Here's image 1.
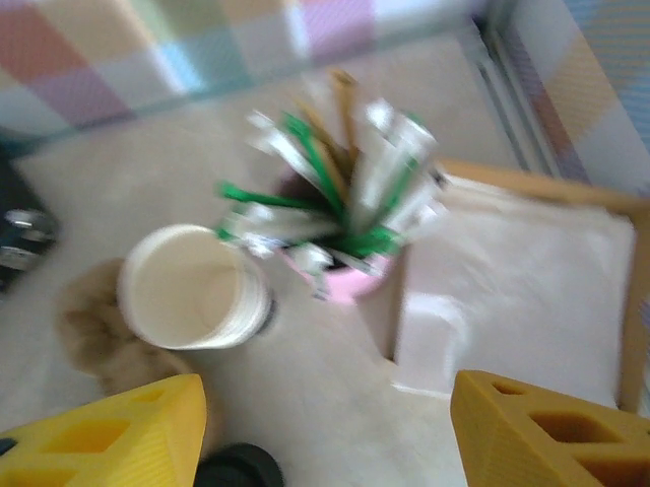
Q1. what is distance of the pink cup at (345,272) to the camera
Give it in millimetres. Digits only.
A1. 299

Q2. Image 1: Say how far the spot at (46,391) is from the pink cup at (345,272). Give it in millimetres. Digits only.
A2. 393

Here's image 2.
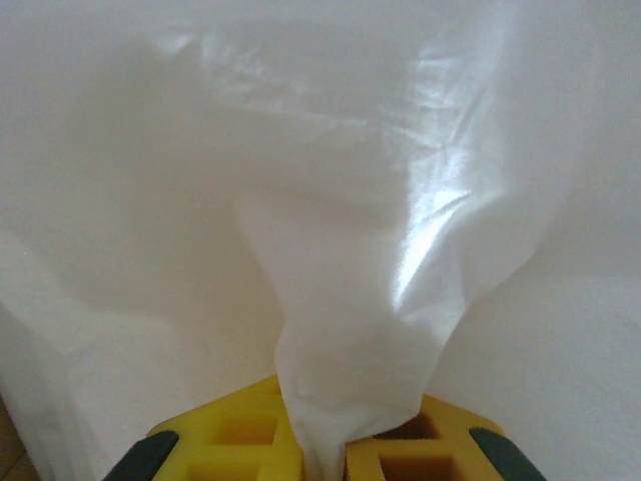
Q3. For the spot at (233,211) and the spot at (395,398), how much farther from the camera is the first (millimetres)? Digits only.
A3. 37

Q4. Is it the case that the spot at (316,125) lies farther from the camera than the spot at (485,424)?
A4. yes

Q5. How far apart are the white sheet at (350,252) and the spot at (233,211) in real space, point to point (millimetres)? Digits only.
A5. 34

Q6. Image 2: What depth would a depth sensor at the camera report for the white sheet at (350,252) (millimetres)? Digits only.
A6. 109

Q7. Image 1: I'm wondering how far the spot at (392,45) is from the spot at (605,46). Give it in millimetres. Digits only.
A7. 246

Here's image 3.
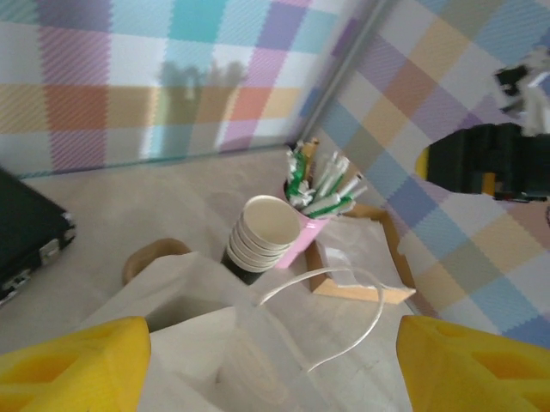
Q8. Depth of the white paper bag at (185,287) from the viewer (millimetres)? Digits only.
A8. 332

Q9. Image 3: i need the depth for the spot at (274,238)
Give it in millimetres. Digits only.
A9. 482

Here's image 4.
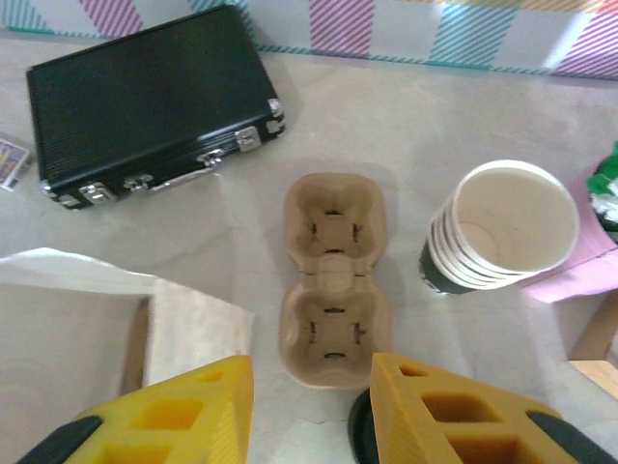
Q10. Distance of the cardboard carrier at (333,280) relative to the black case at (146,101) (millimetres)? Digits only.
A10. 319

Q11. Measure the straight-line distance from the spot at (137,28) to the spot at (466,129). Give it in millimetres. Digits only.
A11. 519

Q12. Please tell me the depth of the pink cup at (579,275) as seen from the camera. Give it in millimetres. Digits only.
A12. 338

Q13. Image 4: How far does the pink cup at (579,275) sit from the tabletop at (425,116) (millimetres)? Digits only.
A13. 275

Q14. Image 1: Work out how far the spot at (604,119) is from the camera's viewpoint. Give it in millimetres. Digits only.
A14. 413

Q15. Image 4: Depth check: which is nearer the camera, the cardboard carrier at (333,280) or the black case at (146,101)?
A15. cardboard carrier

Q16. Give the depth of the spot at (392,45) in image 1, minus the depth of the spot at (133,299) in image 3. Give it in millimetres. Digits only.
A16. 258

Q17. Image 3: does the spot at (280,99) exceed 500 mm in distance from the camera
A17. yes

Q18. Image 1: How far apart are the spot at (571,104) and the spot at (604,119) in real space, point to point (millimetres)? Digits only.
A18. 52

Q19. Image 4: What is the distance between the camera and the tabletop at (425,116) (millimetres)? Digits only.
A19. 511

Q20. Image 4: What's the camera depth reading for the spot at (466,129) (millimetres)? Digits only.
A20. 500

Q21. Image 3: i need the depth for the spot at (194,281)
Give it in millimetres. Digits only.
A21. 326

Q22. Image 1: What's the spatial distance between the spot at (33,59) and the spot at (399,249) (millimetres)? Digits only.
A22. 470

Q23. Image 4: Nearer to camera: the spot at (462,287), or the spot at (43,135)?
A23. spot at (462,287)

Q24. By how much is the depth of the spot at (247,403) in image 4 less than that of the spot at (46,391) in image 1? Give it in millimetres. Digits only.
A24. 362

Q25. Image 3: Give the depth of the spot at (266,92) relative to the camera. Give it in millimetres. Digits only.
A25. 757

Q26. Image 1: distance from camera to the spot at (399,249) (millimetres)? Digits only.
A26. 446

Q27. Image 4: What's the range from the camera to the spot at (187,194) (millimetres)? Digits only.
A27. 494

